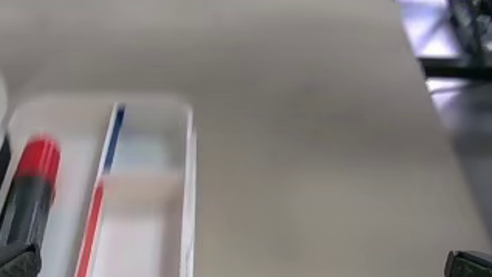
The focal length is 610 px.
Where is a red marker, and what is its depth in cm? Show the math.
Pixel: (22, 225)
Edges: (10, 189), (51, 201)
Span in the image = sqrt((51 - 10)**2 + (201 - 189)**2) = 43 px
Real span ~ 1.8 cm
Depth = focal length * real span / span in the image = 610 * 1.8 / 43 = 25.5 cm
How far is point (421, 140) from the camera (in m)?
0.30
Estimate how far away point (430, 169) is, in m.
0.29
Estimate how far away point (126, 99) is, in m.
0.32
